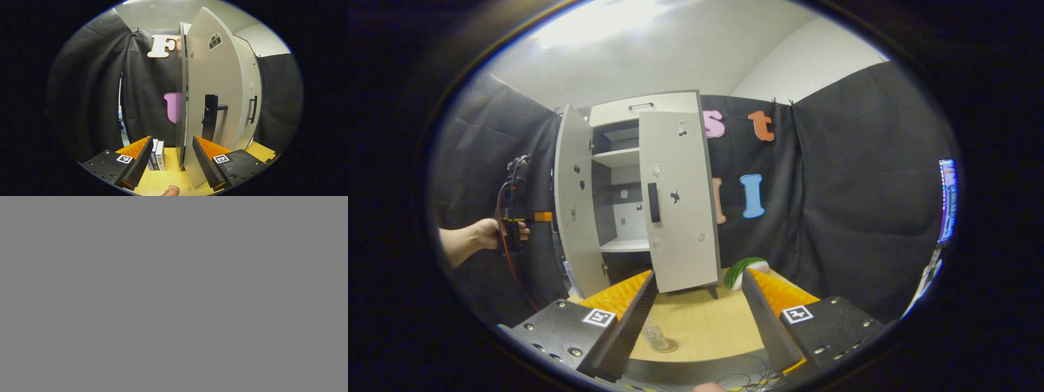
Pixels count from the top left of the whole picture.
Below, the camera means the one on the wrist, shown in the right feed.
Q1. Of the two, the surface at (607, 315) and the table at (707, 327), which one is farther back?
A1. The table at (707, 327)

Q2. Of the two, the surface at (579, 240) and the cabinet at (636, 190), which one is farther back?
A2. The cabinet at (636, 190)

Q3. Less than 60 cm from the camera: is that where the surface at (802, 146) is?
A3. No

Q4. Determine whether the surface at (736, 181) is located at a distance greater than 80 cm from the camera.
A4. Yes

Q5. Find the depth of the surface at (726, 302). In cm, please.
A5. 70.5 cm

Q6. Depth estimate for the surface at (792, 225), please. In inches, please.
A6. 44.3 in

